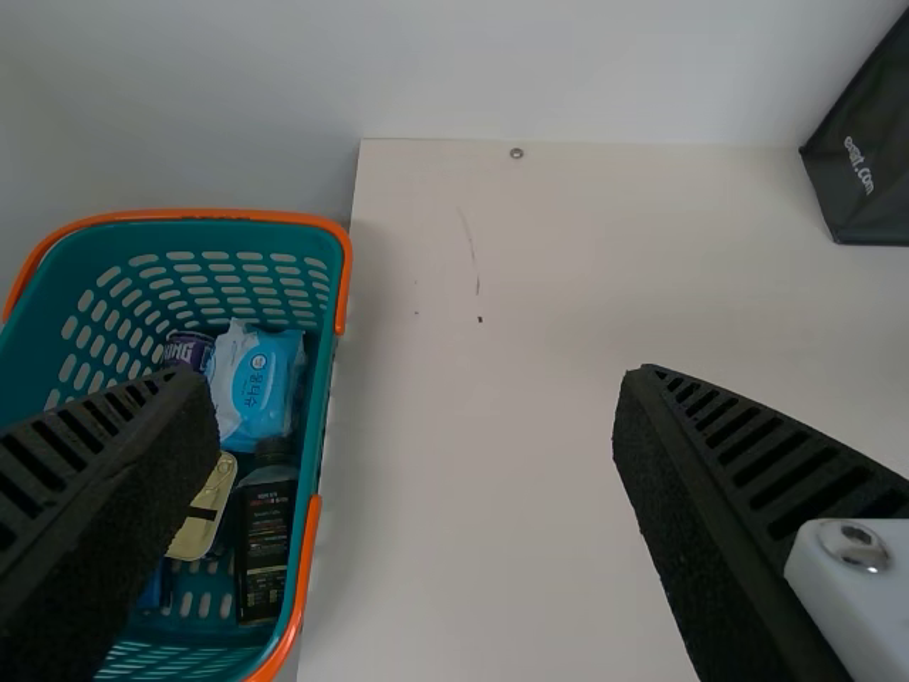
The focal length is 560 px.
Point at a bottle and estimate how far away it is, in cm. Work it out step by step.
Pixel: (266, 493)
Edges: (250, 622), (271, 437)
Size in the image = sqrt((271 - 250)**2 + (622 - 437)**2) = 186 px
Physical size ~ 16.4 cm
Depth = focal length * physical size / size in the image = 560 * 16.4 / 186 = 49.4 cm
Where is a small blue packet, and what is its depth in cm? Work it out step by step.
Pixel: (253, 370)
Edges: (241, 450), (261, 331)
Size in the image = sqrt((261 - 241)**2 + (450 - 331)**2) = 121 px
Physical size ~ 12.9 cm
Depth = focal length * physical size / size in the image = 560 * 12.9 / 121 = 59.7 cm
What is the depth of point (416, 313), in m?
0.500
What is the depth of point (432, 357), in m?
0.481
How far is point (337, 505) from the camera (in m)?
0.423
